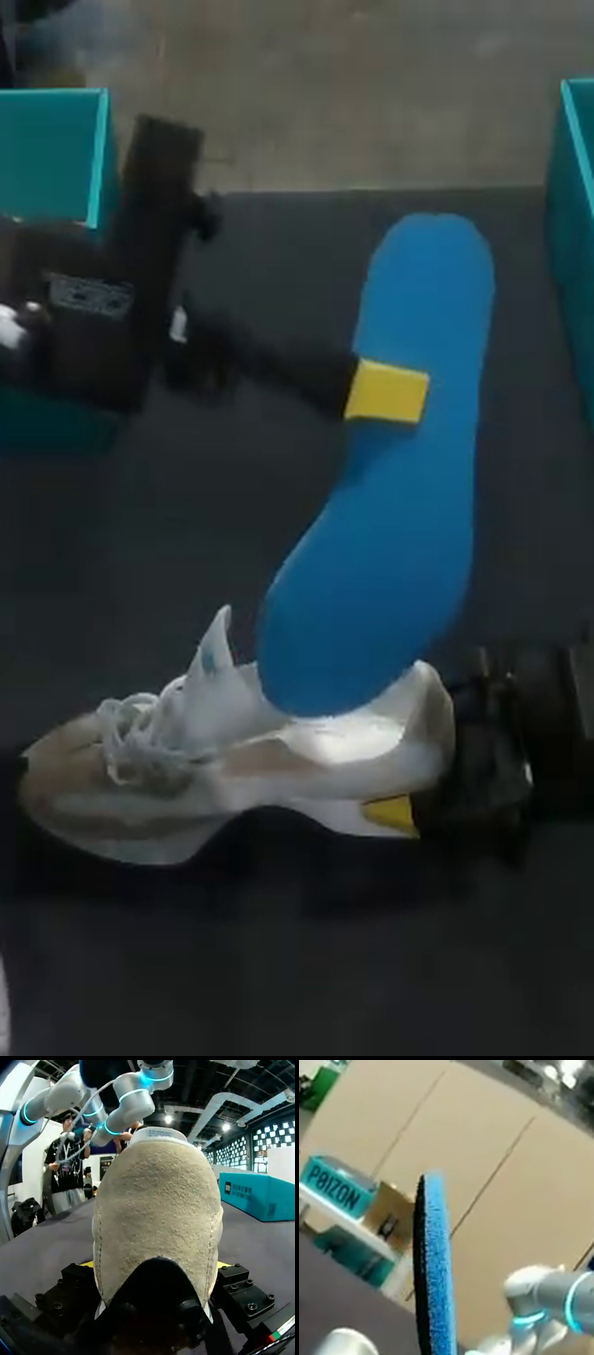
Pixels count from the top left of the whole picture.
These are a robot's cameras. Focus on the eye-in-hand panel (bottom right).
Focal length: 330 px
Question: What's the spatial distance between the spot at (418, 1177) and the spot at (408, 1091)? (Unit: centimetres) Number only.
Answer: 67

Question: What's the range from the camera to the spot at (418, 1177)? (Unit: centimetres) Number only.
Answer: 235

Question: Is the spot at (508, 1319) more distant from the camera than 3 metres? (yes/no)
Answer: No

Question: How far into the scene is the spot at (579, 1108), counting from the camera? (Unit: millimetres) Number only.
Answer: 7440

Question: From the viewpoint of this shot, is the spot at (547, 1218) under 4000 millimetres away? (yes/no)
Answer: Yes

